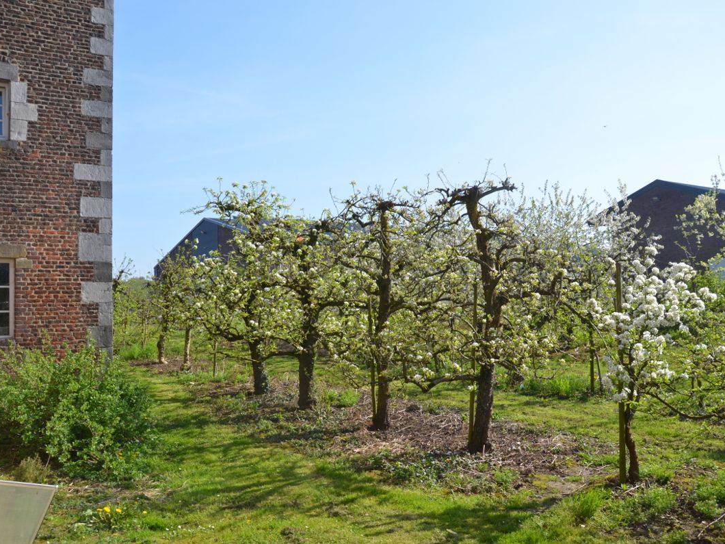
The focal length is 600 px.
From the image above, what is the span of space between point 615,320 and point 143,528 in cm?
581

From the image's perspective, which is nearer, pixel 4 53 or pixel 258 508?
pixel 258 508

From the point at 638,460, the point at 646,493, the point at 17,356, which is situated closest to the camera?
the point at 646,493

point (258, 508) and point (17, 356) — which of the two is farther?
point (17, 356)

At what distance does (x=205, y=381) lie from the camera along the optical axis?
16667mm

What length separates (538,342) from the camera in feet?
30.0

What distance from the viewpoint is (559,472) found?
28.5ft

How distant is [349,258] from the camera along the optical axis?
10935mm

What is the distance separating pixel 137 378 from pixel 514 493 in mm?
12080

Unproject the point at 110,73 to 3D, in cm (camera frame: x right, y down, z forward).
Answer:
(-489, -385, 1143)

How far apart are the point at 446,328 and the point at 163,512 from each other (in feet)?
18.3

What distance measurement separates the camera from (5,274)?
10.5m

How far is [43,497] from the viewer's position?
12.4 ft

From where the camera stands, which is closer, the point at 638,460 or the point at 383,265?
the point at 638,460

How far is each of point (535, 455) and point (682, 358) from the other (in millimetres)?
3019

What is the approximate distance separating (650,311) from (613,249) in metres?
14.6

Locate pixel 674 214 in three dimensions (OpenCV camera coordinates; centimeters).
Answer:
(1600, -295, 3096)

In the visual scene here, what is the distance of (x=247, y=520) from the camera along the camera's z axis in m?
6.95

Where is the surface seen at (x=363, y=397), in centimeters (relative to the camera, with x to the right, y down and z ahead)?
(2, 286, 1355)

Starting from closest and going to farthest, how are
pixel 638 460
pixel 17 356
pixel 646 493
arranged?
1. pixel 646 493
2. pixel 638 460
3. pixel 17 356

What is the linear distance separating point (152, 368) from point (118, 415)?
10722 millimetres

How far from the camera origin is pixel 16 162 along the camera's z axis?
10522mm

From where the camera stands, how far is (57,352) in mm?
10779
